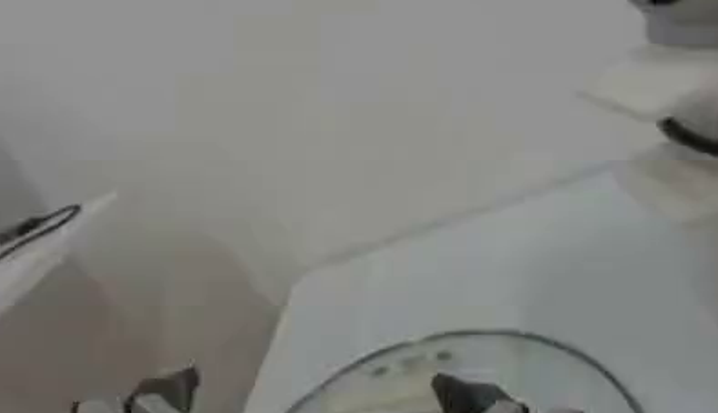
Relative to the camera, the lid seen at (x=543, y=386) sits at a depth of 42.8 cm.
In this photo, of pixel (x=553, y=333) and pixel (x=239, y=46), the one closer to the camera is pixel (x=553, y=333).
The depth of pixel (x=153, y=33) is 70.4 cm.
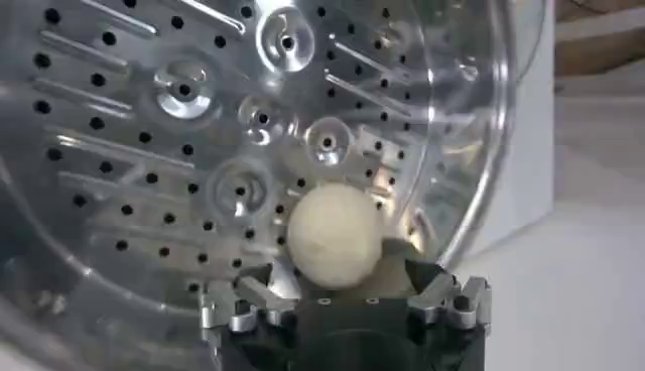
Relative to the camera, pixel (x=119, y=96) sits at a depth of 18.3 cm.
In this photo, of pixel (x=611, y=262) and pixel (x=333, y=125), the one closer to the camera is pixel (x=333, y=125).
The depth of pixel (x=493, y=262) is 54.4 cm.
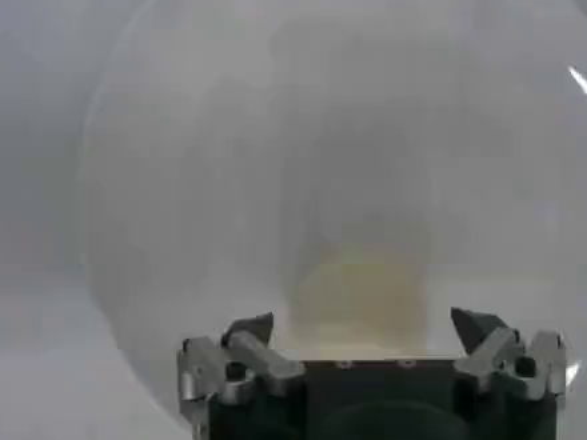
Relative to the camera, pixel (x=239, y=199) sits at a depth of 23.6 cm.
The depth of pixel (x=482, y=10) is 22.7 cm.
